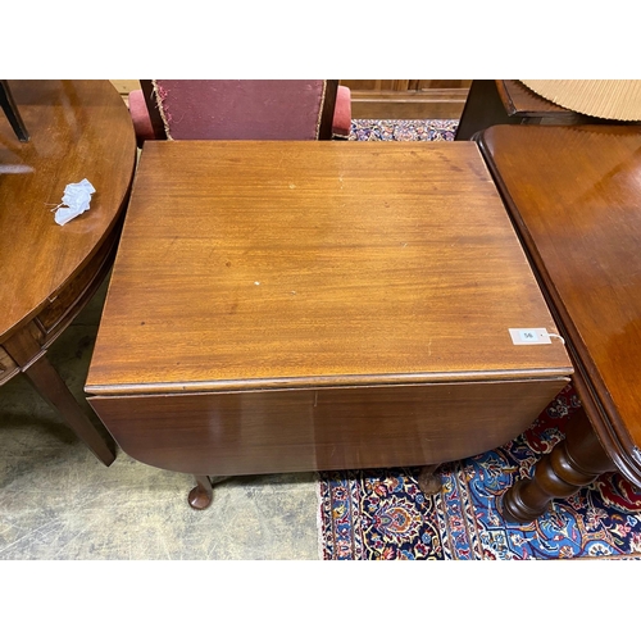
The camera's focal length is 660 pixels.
[request] Let's figure out how wide the dark wood table at pixel 317,310 is. I need it in feet.
[reply] 2.8 ft
[request] the crumpled white tissue at pixel 73,201 broader than 0.4 ft
Yes or no?
[reply] No
[request] How long is it, the crumpled white tissue at pixel 73,201, in feet?
[reply] 0.3 ft
[request] Report the depth value at the crumpled white tissue at pixel 73,201. I need it in feet.
[reply] 4.4 ft
